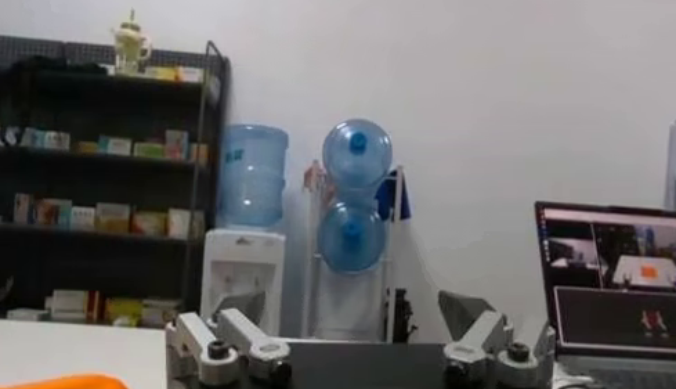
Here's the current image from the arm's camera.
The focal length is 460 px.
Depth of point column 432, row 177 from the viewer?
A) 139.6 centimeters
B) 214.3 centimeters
B)
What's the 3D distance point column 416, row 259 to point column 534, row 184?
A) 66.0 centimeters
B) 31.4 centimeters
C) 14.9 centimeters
A)
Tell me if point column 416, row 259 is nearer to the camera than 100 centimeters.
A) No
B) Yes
A)
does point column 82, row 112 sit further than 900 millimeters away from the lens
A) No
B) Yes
B)
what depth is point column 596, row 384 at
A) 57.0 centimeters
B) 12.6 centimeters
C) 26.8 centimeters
A)
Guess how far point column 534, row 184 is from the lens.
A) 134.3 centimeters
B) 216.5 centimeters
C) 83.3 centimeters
B)
